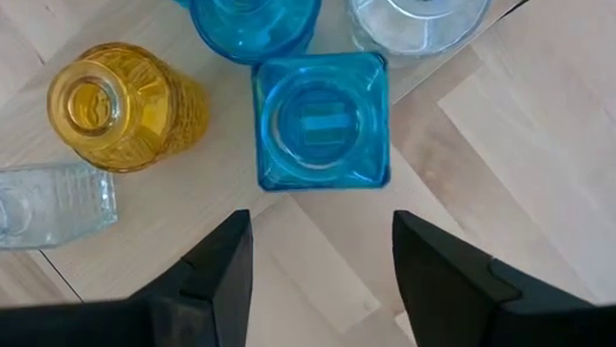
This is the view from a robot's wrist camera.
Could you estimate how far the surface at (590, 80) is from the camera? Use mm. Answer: 305
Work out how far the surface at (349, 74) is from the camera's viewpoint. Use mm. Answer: 160
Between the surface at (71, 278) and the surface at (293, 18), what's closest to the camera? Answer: surface at (293, 18)
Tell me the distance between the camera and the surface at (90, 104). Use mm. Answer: 183
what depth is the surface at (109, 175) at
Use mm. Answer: 281
